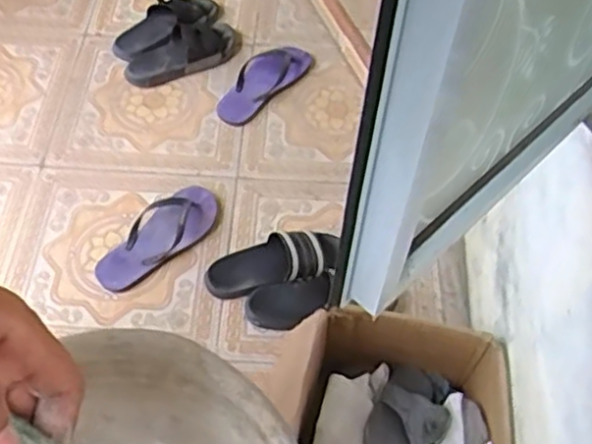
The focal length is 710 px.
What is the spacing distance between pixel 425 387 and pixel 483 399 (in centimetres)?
10.3

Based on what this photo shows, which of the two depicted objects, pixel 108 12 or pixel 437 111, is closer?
pixel 437 111

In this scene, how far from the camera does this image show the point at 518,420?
948 millimetres

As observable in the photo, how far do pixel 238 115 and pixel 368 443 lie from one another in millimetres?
852

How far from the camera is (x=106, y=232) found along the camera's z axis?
4.651 feet

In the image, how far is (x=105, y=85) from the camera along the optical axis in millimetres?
1657

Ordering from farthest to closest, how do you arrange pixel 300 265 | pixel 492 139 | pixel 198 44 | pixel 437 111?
pixel 198 44 → pixel 300 265 → pixel 492 139 → pixel 437 111

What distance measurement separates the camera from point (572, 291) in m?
0.805

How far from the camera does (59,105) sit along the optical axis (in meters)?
1.614

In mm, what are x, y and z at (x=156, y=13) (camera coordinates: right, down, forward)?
(-354, -529, 1797)

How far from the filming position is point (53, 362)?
0.302 meters

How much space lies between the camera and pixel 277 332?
50.03 inches

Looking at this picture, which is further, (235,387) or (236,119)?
(236,119)

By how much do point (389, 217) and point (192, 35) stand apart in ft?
4.103

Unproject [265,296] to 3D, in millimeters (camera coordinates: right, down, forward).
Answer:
(-56, 136, 1299)

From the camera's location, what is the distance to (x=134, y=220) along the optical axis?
55.63 inches

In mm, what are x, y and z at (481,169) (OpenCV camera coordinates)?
(153, -43, 586)

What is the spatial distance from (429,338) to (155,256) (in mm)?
551

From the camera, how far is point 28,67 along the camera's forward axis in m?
1.696

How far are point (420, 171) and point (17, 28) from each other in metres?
1.598

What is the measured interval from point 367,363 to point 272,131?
62.3 cm

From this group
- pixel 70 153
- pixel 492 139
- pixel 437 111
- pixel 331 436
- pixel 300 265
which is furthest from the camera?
pixel 70 153

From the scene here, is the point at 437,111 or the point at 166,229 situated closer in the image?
the point at 437,111
